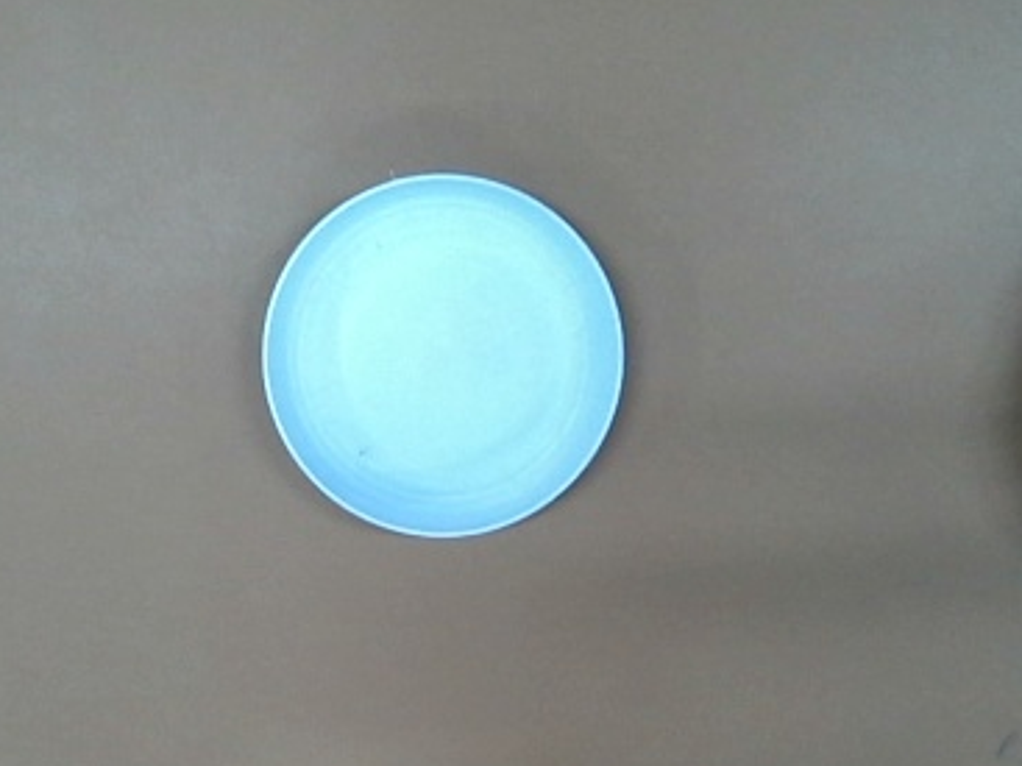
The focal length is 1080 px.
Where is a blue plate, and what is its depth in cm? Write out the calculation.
Pixel: (444, 352)
Edges: (263, 355), (625, 355)
Apparent span = 625 − 263 = 362 px
Actual span ≈ 20.1 cm
Depth = focal length × actual span / apparent span = 1080 × 20.1 / 362 = 60.0 cm
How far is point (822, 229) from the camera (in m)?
0.598
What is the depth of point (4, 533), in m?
0.651
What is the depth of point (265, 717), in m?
0.667
